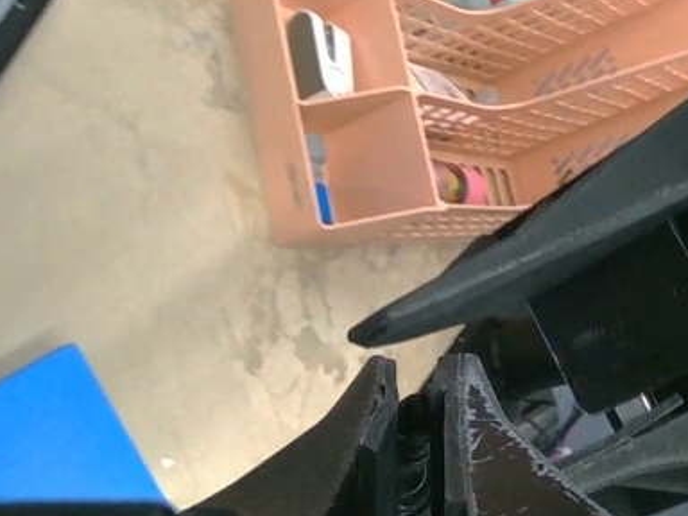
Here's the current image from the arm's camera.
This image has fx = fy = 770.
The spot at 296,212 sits 491 millimeters from the camera.
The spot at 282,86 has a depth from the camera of 499 millimeters.
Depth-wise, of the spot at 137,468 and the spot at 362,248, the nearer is the spot at 137,468.
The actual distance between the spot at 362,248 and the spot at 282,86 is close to 132 millimeters.
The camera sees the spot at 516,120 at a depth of 621 millimeters.
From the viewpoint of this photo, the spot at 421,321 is 163 millimeters away.
